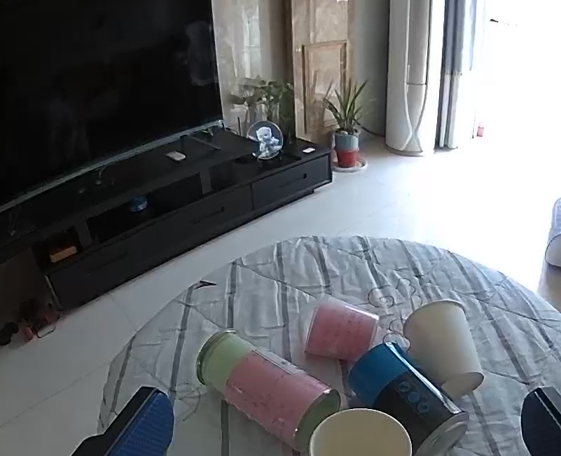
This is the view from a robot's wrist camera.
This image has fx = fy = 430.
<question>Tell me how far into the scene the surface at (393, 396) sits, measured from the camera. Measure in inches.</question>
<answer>13.6 in</answer>
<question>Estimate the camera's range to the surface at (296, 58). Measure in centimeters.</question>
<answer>228.5 cm</answer>
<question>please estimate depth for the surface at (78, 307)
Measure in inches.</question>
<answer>65.8 in</answer>
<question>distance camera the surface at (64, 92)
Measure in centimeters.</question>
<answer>153.4 cm</answer>
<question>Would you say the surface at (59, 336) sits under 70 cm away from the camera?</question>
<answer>No</answer>
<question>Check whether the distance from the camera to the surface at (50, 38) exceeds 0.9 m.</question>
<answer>Yes</answer>
